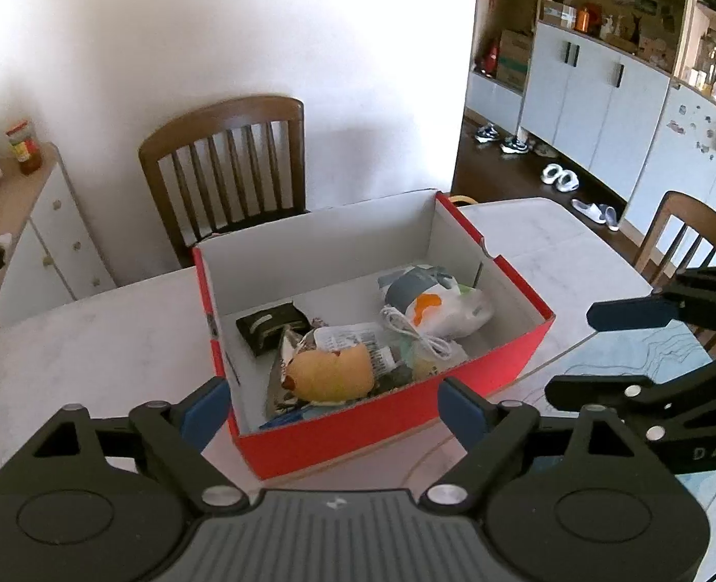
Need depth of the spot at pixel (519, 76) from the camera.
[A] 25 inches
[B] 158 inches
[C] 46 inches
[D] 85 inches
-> D
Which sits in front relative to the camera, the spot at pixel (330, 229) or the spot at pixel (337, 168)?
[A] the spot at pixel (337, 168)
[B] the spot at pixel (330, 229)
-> B
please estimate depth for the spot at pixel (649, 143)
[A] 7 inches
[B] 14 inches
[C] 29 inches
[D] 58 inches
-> D
